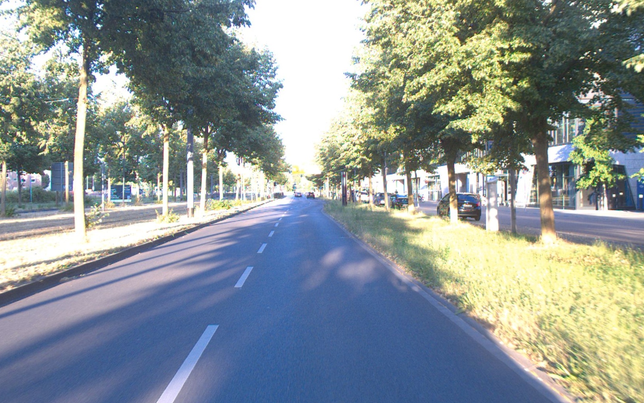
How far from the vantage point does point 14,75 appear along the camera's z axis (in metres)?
34.9

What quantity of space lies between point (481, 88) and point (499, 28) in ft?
5.46

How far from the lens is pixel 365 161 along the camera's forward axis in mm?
46881

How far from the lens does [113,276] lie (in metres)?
10.9

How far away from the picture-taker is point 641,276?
34.5ft

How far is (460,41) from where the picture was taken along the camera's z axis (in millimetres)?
16511

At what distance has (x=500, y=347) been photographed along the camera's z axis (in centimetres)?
642

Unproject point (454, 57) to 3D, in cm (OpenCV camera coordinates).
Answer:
(283, -293, 1348)

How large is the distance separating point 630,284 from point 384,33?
27.0ft

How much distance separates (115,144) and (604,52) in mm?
49101

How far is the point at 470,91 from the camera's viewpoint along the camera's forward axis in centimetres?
1717

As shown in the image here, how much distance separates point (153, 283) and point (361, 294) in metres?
3.45

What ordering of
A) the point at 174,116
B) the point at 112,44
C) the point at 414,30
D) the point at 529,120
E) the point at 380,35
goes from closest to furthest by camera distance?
the point at 414,30, the point at 380,35, the point at 112,44, the point at 529,120, the point at 174,116

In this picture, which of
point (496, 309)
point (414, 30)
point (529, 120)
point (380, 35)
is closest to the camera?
point (496, 309)

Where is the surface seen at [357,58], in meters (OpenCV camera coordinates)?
(1.55, -6.05, 27.92)

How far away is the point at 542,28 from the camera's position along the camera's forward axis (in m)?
13.3

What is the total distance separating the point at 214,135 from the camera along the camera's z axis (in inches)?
1756

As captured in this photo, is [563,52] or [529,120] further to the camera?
[529,120]

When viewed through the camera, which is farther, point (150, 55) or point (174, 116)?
point (174, 116)

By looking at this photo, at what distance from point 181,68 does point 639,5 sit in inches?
479

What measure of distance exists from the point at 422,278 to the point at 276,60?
26572 mm

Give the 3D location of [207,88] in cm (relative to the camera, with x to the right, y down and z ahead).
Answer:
(-495, -464, 2717)
